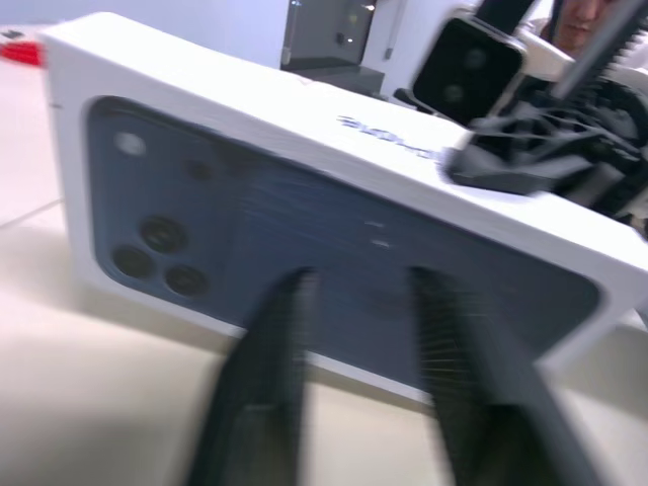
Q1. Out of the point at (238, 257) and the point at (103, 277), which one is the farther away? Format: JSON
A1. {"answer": "point at (103, 277)"}

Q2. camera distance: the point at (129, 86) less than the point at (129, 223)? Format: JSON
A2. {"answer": true}

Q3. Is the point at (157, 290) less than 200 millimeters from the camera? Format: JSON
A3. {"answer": true}

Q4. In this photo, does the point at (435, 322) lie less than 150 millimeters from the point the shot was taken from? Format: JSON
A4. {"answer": true}

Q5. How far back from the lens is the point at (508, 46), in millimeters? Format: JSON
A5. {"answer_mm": 175}

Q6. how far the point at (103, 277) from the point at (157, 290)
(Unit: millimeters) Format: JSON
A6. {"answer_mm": 22}

